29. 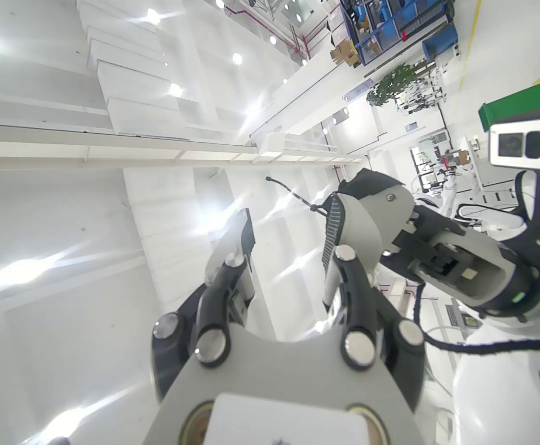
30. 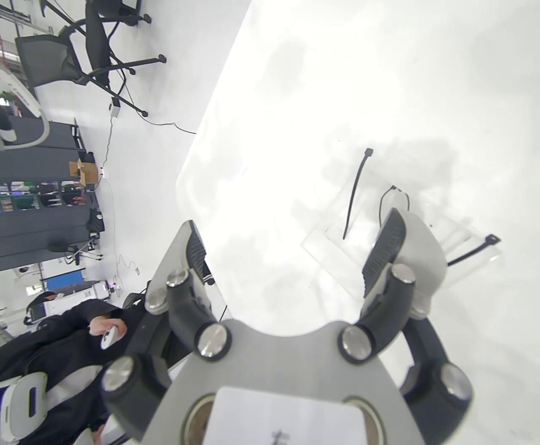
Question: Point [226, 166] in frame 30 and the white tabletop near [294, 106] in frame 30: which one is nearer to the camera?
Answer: The white tabletop near [294, 106] in frame 30.

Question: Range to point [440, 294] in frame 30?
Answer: 0.15 m.

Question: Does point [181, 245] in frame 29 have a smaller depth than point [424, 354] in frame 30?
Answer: No.

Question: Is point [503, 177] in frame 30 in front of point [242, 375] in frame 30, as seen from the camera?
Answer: No.

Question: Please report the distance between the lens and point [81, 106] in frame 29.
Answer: 2.75 m.

